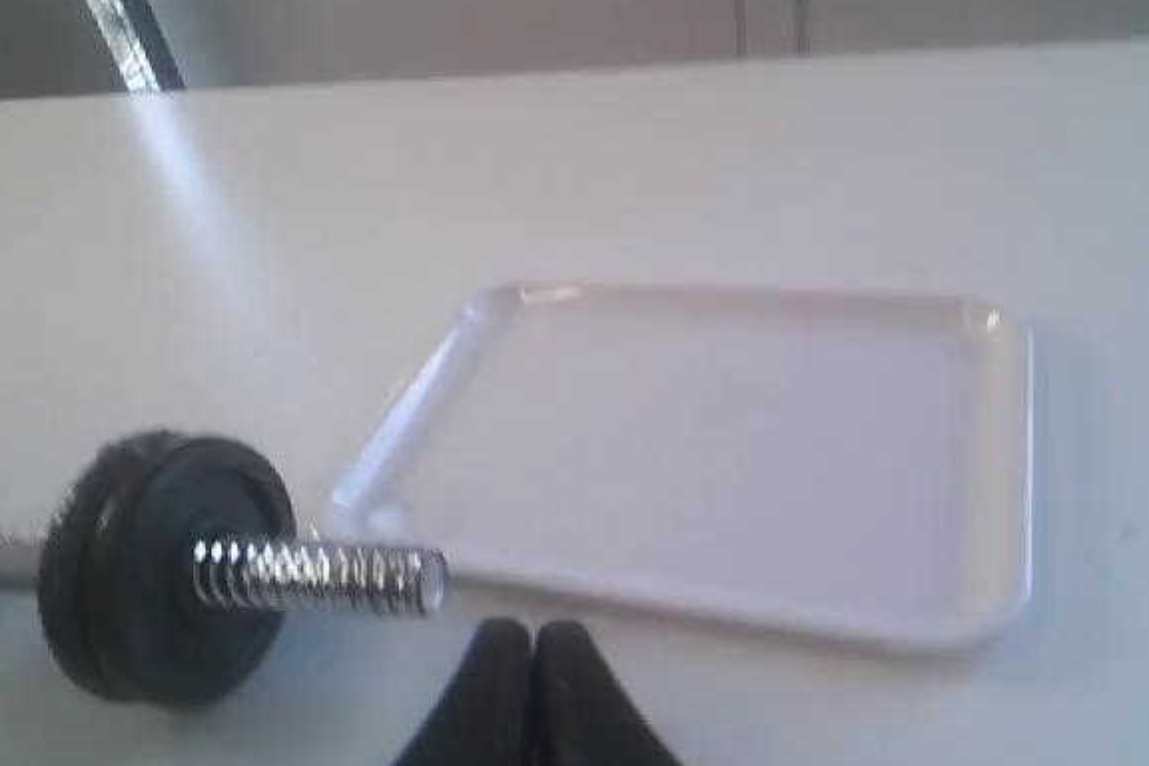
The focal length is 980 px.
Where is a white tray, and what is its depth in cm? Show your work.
Location: (770, 459)
Edge pixels: (360, 453), (1029, 475)
Size in pixels = √((1029 - 360)² + (475 - 453)²) = 669 px
Physical size ≈ 27.9 cm
Depth = focal length × physical size / size in pixels = 980 × 27.9 / 669 = 40.9 cm
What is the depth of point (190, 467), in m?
0.31
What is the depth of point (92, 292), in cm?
62.4
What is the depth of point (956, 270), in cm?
50.5
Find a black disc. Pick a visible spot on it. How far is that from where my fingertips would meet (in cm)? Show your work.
Where the fingertips would meet: at (517, 688), depth ≈ 12.0 cm
Black disc: at (176, 653), depth ≈ 30.9 cm
Ahead = object depth - fingertip depth = 30.9 - 12.0 = 18.9 cm
Right of the fingertips ≈ -10.7 cm
Down from the fingertips ≈ 3.9 cm
Total distance = √(ahead² + right² + down²) = √(18.9² + (-10.7)² + 3.9²) = 22.1 cm
